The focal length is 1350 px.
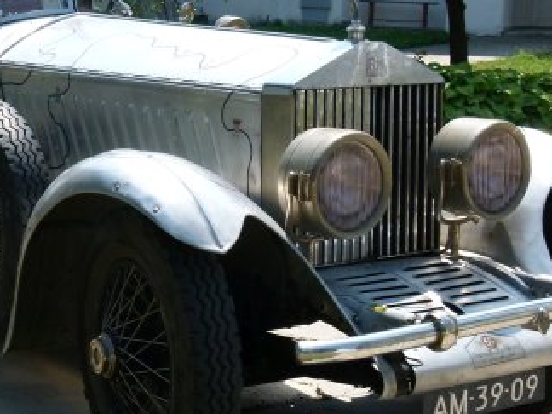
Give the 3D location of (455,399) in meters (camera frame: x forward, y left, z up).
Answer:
(4.34, -0.57, -0.61)

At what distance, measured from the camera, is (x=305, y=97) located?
457cm

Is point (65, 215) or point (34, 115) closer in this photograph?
point (65, 215)

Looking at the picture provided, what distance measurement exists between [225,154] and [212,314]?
0.83 meters

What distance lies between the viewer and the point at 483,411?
4432 mm

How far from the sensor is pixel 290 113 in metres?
4.53

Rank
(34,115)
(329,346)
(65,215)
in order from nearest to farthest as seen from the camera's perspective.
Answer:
1. (329,346)
2. (65,215)
3. (34,115)

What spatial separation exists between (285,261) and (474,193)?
77 centimetres

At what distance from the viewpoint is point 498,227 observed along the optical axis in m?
5.03

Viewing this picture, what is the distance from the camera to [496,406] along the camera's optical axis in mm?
4470

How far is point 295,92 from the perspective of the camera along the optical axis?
4527 mm

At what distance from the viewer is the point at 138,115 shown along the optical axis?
5.04m

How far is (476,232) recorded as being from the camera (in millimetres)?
5093

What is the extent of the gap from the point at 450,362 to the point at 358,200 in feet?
1.99

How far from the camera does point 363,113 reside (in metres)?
4.72

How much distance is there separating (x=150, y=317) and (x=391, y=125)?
1124mm

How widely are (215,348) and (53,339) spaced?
112cm

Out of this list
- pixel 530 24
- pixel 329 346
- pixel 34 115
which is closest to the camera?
pixel 329 346

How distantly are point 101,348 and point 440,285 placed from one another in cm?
119

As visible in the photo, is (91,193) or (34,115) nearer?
(91,193)

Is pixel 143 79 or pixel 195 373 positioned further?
pixel 143 79

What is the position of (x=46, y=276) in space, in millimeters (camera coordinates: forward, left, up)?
(4839, 825, -252)

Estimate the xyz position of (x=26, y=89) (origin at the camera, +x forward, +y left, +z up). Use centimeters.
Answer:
(551, 103, 48)
